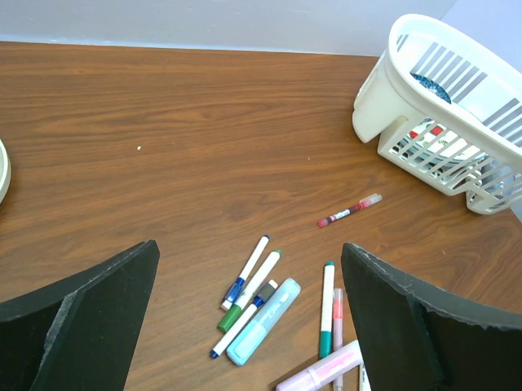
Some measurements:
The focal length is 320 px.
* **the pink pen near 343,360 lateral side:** right
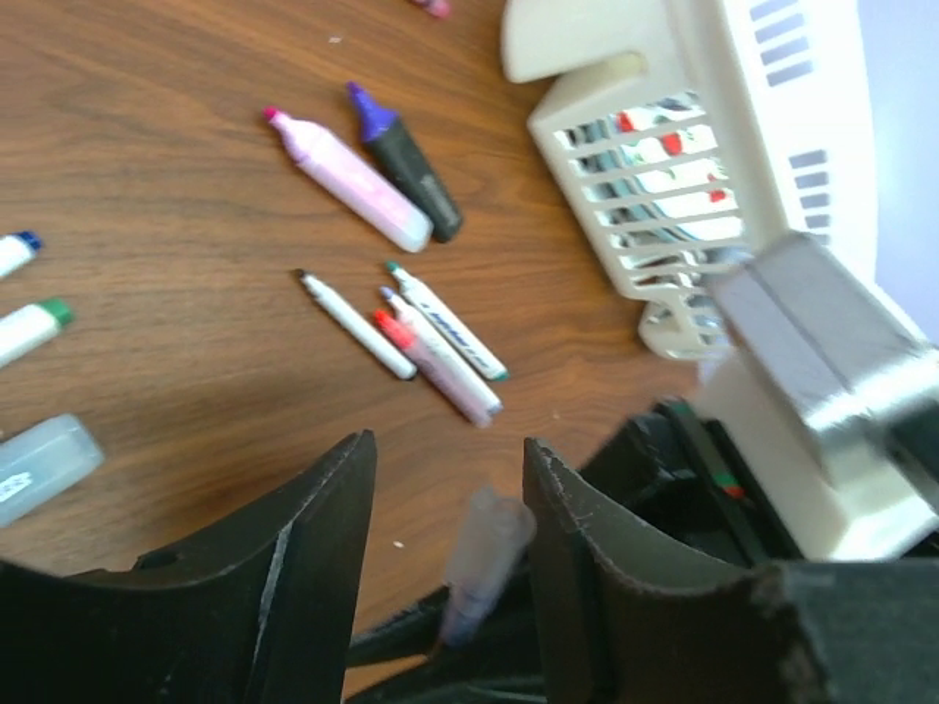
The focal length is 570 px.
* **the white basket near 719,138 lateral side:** right
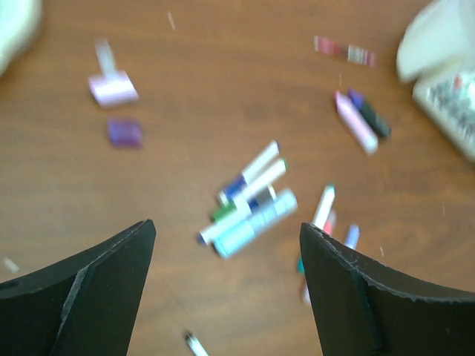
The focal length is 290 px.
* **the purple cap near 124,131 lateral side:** left
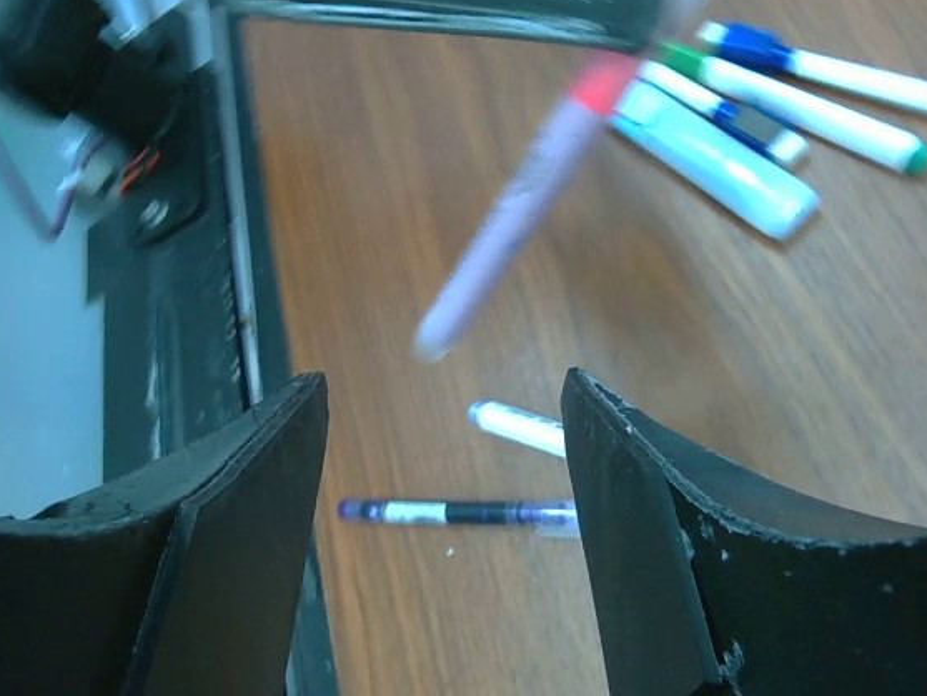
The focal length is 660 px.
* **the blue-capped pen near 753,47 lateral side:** right
